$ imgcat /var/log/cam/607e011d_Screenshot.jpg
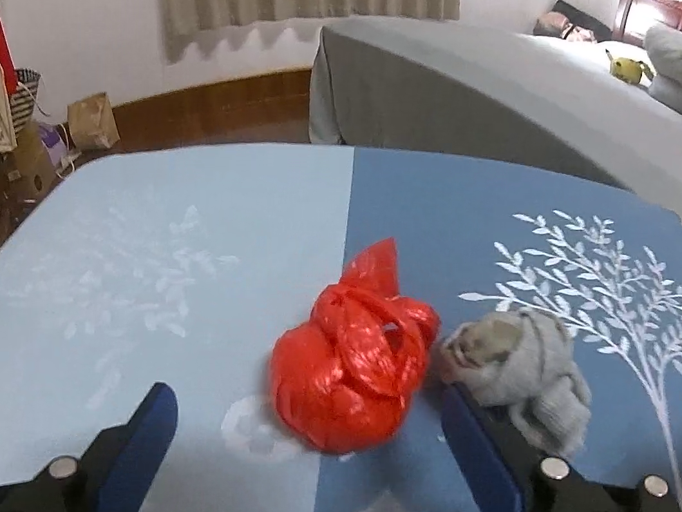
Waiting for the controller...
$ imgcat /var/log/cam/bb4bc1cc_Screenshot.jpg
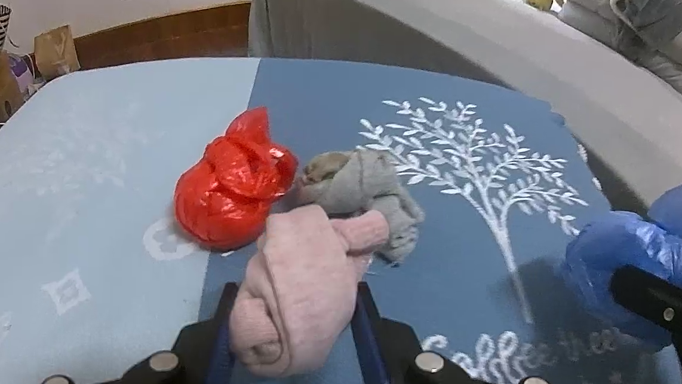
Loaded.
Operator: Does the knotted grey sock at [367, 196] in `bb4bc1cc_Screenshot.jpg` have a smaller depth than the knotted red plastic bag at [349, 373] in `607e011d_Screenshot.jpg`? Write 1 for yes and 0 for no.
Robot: 0
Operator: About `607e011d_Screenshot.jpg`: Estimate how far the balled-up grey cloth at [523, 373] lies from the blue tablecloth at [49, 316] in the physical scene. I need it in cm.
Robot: 24.2
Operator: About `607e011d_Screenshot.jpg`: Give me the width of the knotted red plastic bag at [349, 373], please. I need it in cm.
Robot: 6.8
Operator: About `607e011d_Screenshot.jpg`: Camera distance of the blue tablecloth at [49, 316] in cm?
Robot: 19.7
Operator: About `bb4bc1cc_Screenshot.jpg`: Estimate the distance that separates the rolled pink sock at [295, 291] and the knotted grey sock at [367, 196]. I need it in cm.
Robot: 10.0
